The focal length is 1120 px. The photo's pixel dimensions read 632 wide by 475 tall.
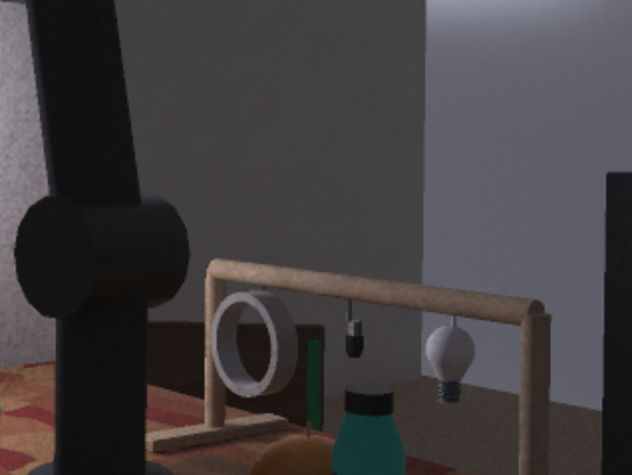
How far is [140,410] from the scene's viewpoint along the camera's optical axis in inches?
30.95

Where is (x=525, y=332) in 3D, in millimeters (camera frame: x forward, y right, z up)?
(786, 142, -64)

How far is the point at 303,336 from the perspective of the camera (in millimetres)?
2287

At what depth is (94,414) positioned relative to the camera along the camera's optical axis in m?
0.77

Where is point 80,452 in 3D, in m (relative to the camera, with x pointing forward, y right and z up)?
(0.768, -0.162, -0.148)

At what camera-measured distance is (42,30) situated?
771 millimetres

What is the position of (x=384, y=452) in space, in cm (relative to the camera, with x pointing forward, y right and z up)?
(68.0, 4.0, -12.7)

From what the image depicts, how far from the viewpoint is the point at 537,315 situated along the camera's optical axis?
786mm

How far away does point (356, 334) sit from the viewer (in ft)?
3.03

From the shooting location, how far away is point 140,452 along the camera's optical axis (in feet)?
2.59

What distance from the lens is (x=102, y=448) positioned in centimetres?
76.8

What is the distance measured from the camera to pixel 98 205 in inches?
29.70
